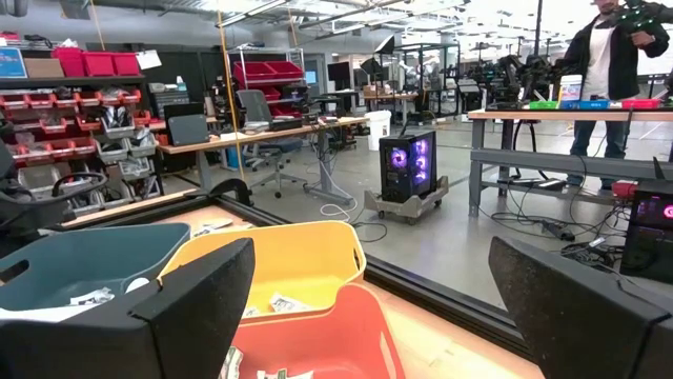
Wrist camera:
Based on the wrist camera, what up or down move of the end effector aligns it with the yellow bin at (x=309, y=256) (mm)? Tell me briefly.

Roughly 183 millimeters down.

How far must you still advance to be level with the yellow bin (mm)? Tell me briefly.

The yellow bin: 291 millimeters.

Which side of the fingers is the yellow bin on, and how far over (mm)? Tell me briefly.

My estimate is 48 millimeters left.

